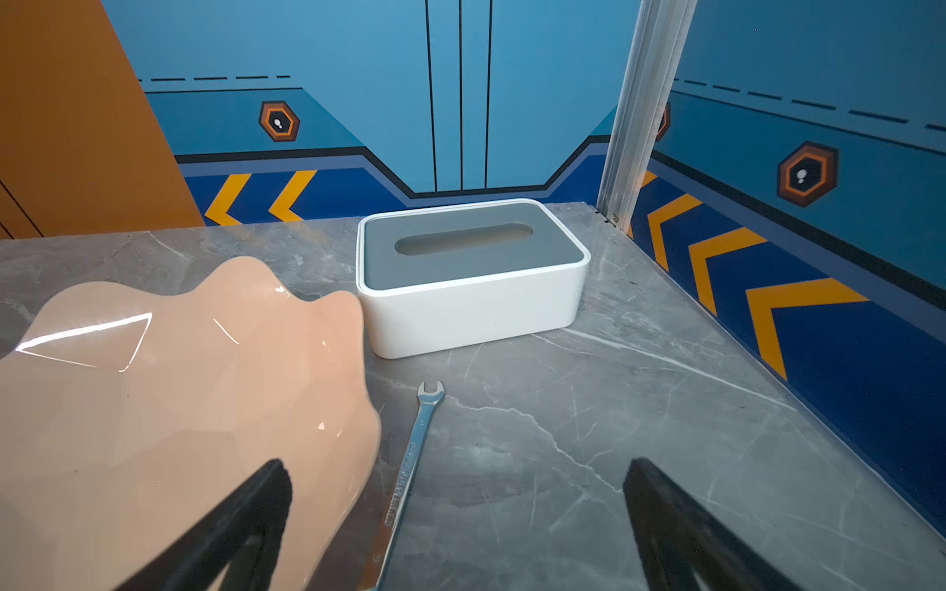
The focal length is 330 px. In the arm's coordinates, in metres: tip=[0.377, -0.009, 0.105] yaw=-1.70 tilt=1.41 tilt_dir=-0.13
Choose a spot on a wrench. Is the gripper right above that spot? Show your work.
Wrench: pixel (409, 466)
Going straight down, the gripper lands at: (460, 589)
Error right in the picture ≈ -0.029 m
Error up in the picture ≈ 0.053 m
Picture right, in the arm's axes = (cos(yaw), sin(yaw)) = (cos(-1.70), sin(-1.70)) = (-0.129, -0.992)
Picture up, in the arm's axes = (-sin(yaw), cos(yaw)) = (0.992, -0.129)
Move = error right * picture right + error up * picture up = -0.029 * (-0.129, -0.992) + 0.053 * (0.992, -0.129) = (0.056, 0.022) m
Goal = tip + move = (0.377, -0.009) + (0.056, 0.022) = (0.433, 0.013) m
Length of the move = sqrt(0.056^2 + 0.022^2) = 0.060 m
Lined up (within 0.02 m)? 0.060 >= 0.02, so no
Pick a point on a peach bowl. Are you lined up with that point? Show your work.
Peach bowl: pixel (155, 392)
Going straight down, the gripper lands at: (460, 589)
Error right in the picture ≈ -0.195 m
Error up in the picture ≈ 0.092 m
Picture right, in the arm's axes = (cos(yaw), sin(yaw)) = (cos(-1.70), sin(-1.70)) = (-0.129, -0.992)
Picture up, in the arm's axes = (-sin(yaw), cos(yaw)) = (0.992, -0.129)
Move = error right * picture right + error up * picture up = -0.195 * (-0.129, -0.992) + 0.092 * (0.992, -0.129) = (0.116, 0.182) m
Goal = tip + move = (0.377, -0.009) + (0.116, 0.182) = (0.493, 0.173) m
Length of the move = sqrt(0.116^2 + 0.182^2) = 0.216 m
Lined up (within 0.02 m)? 0.216 >= 0.02, so no
